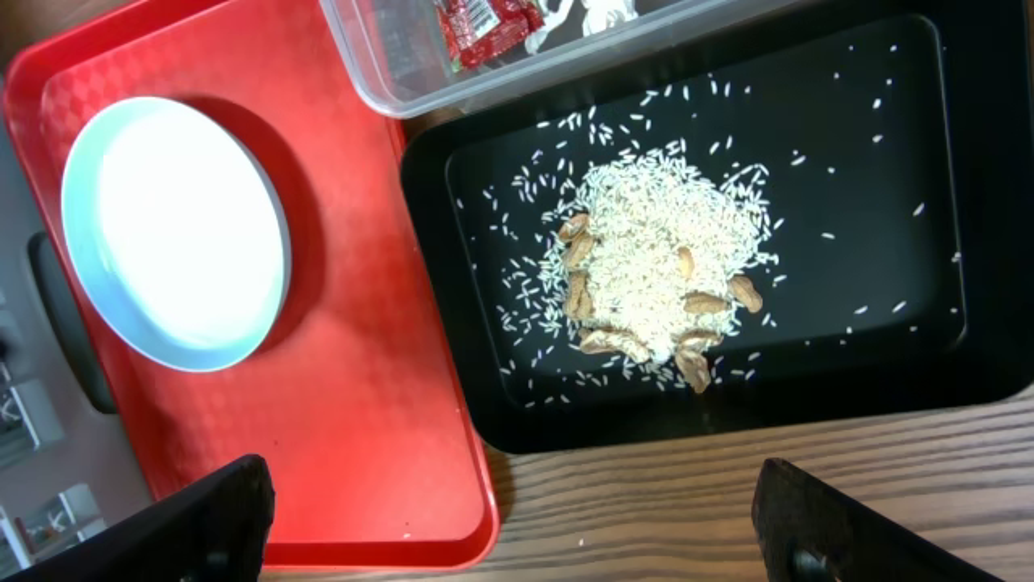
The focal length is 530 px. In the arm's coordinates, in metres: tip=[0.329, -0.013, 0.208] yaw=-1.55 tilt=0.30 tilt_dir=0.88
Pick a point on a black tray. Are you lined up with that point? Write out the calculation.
Black tray: pixel (934, 354)
Where the gripper would land: (600, 268)
Error right in the picture: about 0.172 m
Error up in the picture: about -0.036 m
Picture right, in the arm's axes = (cos(yaw), sin(yaw)) = (cos(-1.55), sin(-1.55)) = (0.021, -1.000)
Picture up, in the arm's axes = (-sin(yaw), cos(yaw)) = (1.000, 0.021)
Move = error right * picture right + error up * picture up = 0.172 * (0.021, -1.000) + (-0.036) * (1.000, 0.021) = (-0.032, -0.173) m
Goal = tip + move = (0.329, -0.013) + (-0.032, -0.173) = (0.297, -0.186) m
Length of the move = sqrt((-0.032)^2 + (-0.173)^2) = 0.176 m
Lined up (within 0.02 m)? 0.176 >= 0.02, so no
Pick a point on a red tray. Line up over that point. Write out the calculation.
Red tray: pixel (340, 403)
Where the gripper would land: (600, 268)
Error right in the picture: about -0.177 m
Error up in the picture: about -0.108 m
Picture right, in the arm's axes = (cos(yaw), sin(yaw)) = (cos(-1.55), sin(-1.55)) = (0.021, -1.000)
Picture up, in the arm's axes = (-sin(yaw), cos(yaw)) = (1.000, 0.021)
Move = error right * picture right + error up * picture up = -0.177 * (0.021, -1.000) + (-0.108) * (1.000, 0.021) = (-0.112, 0.175) m
Goal = tip + move = (0.329, -0.013) + (-0.112, 0.175) = (0.217, 0.162) m
Length of the move = sqrt((-0.112)^2 + 0.175^2) = 0.208 m
Lined up to begin with (within 0.02 m)? 0.208 >= 0.02, so no
